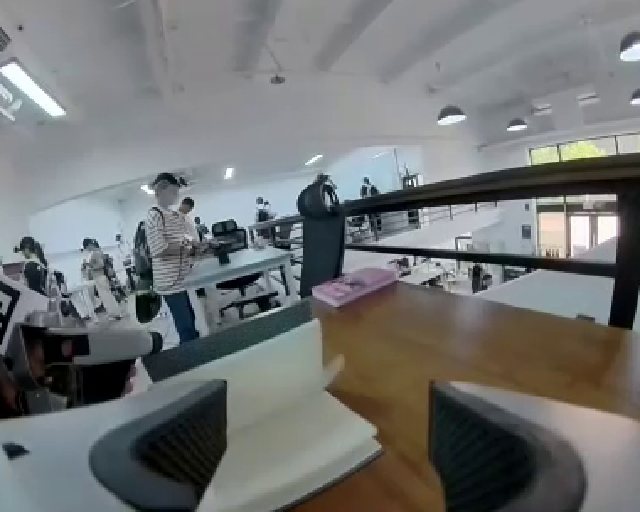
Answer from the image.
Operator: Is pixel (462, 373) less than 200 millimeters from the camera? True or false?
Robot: False.
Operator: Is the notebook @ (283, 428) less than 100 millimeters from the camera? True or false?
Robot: False.
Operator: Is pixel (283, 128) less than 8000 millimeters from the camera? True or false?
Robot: True.
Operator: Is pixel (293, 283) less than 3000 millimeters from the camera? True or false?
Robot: True.
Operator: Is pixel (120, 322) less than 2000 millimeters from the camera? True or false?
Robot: False.
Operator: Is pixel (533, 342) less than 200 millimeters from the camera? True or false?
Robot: False.
